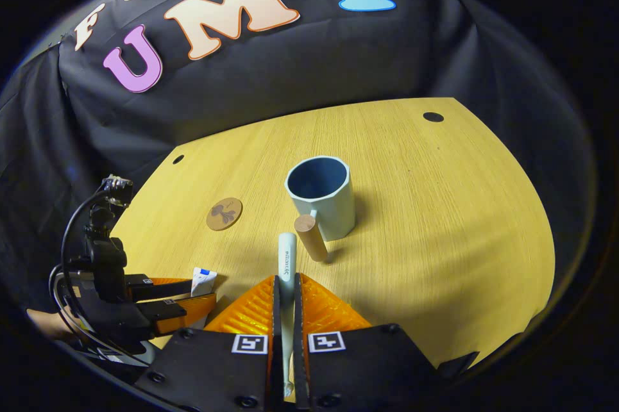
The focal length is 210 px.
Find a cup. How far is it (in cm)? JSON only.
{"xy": [318, 180], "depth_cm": 28.4}
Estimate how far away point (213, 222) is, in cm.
38.9
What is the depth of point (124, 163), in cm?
68.2
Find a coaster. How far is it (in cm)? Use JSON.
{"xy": [224, 213], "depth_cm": 39.5}
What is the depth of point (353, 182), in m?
0.346
